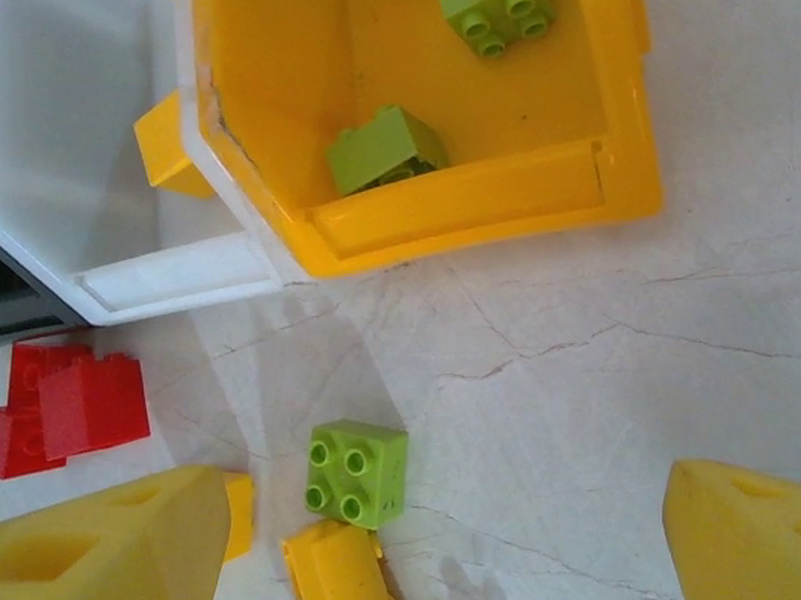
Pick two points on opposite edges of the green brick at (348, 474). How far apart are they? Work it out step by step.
True size ≈ 3.6 cm
Edges: (308, 472), (405, 478)
Size in the image = sqrt((405 - 308)^2 + (478 - 472)^2) = 97 px
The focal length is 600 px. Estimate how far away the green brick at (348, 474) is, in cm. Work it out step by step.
Distance from the camera = focal length * true size / size in the image = 600 * 3.6 / 97 = 22.3 cm
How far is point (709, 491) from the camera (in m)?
0.078
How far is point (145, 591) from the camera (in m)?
0.069
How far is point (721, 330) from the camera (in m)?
0.182
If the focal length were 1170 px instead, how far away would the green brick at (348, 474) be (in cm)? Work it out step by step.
Distance from the camera = focal length * true size / size in the image = 1170 * 3.6 / 97 = 43.4 cm
